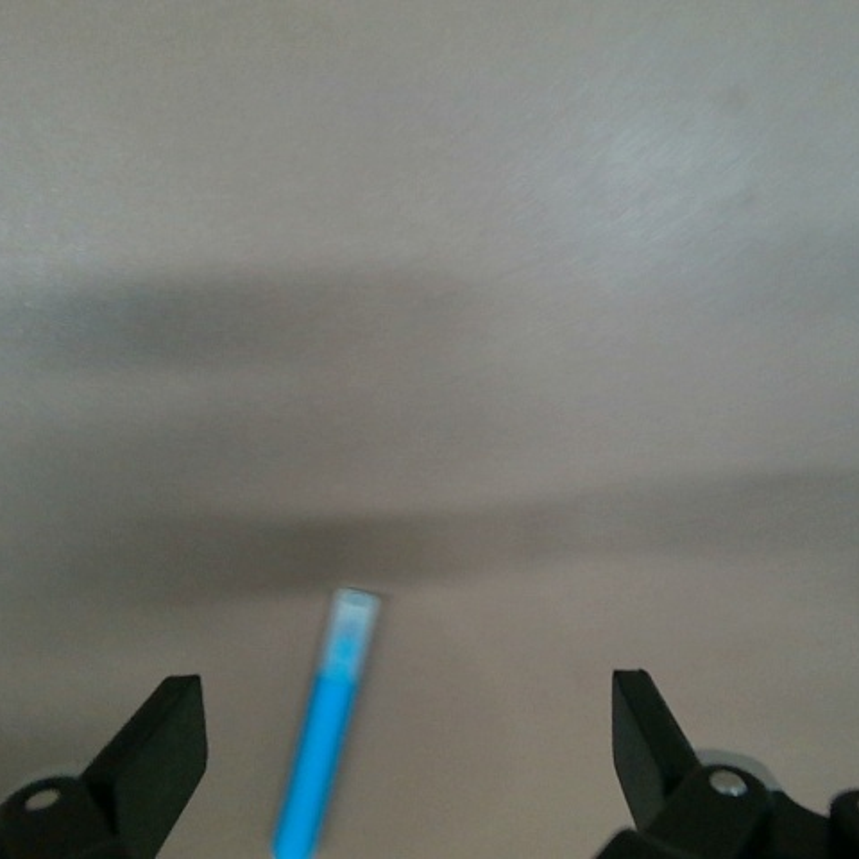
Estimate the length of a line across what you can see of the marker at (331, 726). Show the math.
Actual size ≈ 1.8 cm
Opposite edges: (304, 720), (347, 731)
Size in the image = √((347 − 304)² + (731 − 720)²) = 44 px
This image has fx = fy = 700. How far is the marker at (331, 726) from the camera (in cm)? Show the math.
Distance = focal length × actual size ÷ size in the image = 700 × 1.8 ÷ 44 = 28.6 cm
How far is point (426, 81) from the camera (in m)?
0.23
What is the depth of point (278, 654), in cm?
28.2
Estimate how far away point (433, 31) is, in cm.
22.7
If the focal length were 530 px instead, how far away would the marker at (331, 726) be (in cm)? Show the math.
Distance = focal length × actual size ÷ size in the image = 530 × 1.8 ÷ 44 = 21.7 cm
